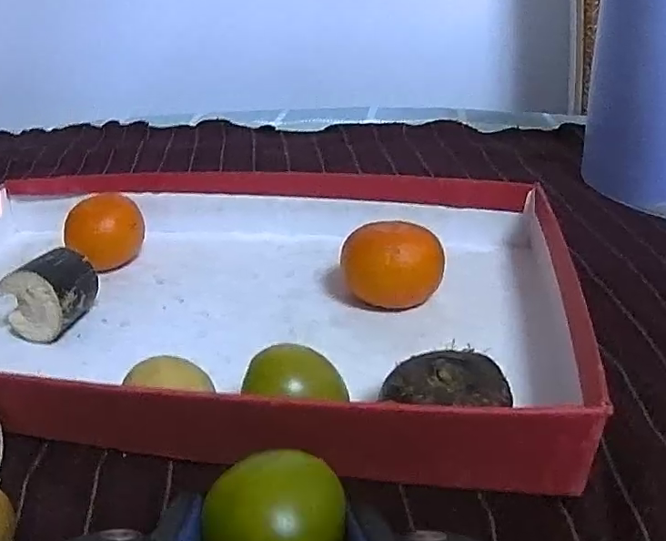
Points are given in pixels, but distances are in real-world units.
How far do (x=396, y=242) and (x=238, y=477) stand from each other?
16.9 cm

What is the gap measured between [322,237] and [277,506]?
250 mm

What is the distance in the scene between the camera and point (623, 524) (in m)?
0.176

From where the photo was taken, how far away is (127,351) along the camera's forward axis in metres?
0.270

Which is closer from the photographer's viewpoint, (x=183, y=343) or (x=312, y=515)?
(x=312, y=515)

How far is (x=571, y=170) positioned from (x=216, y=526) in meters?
0.438

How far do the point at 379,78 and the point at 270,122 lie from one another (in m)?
0.300

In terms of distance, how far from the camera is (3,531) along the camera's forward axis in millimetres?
164

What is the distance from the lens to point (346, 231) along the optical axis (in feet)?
1.189

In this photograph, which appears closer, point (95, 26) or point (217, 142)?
point (217, 142)

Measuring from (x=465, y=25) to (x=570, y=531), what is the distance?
0.783m

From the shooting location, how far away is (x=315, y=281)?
1.043 feet

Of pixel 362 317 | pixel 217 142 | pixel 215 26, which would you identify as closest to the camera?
pixel 362 317

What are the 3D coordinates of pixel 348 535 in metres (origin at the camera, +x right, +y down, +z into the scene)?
(0.003, 0.049, 0.120)

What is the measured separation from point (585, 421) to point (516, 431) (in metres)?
0.020

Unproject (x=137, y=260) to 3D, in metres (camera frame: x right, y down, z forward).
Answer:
(-0.103, -0.006, 0.351)

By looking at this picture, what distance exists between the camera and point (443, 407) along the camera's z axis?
0.180 meters

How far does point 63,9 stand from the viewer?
0.950m

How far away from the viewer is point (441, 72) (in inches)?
34.59

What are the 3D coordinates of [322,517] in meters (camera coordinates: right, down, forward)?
(-0.002, 0.047, 0.124)

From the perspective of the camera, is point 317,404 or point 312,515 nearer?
point 312,515

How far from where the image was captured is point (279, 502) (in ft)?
0.402

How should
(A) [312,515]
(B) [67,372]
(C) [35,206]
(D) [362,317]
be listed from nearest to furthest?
(A) [312,515], (B) [67,372], (D) [362,317], (C) [35,206]
